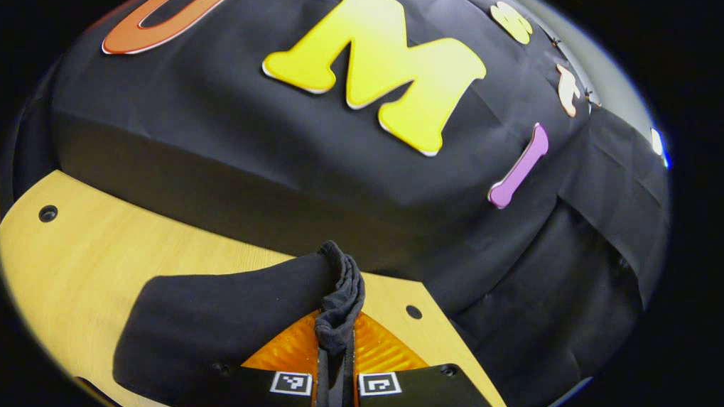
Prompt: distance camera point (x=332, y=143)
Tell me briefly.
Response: Measured from the camera, point (x=332, y=143) is 337 mm away.

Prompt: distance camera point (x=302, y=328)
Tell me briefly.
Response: Measured from the camera, point (x=302, y=328) is 101 mm away.

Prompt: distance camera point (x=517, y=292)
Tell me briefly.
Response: Measured from the camera, point (x=517, y=292) is 653 mm away.

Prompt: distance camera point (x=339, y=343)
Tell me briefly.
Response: Measured from the camera, point (x=339, y=343) is 89 mm away.

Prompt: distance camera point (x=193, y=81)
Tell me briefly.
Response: Measured from the camera, point (x=193, y=81) is 214 mm away.

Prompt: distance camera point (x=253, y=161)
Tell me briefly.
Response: Measured from the camera, point (x=253, y=161) is 312 mm away.

